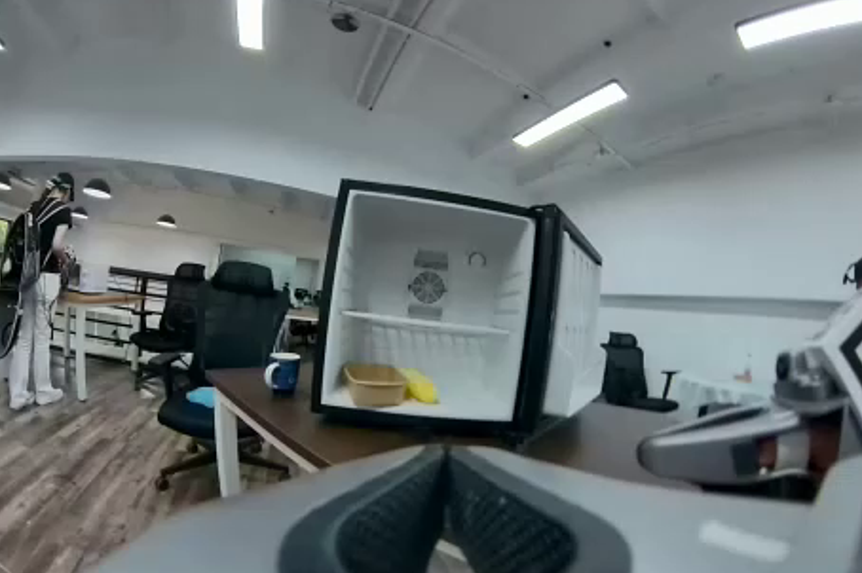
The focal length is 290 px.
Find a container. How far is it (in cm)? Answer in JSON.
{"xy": [376, 386], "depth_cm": 52.1}
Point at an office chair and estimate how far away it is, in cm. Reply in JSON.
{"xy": [236, 346], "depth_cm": 135.7}
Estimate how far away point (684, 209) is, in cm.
260.9
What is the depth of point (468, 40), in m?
2.059
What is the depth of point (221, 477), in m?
0.694
